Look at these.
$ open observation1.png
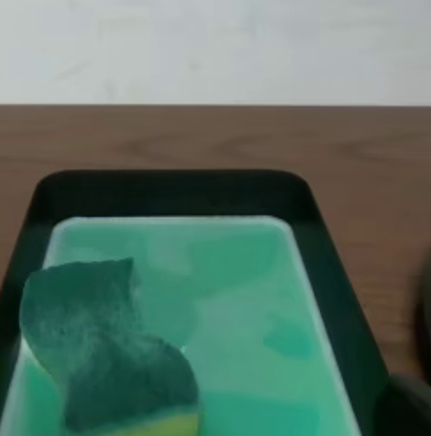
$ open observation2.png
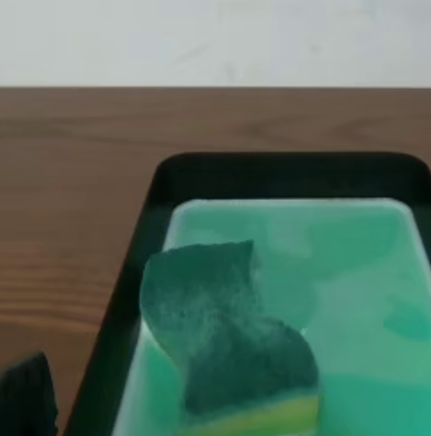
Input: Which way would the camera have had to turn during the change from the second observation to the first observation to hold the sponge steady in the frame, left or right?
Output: left
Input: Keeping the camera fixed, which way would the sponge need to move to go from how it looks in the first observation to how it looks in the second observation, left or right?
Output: right
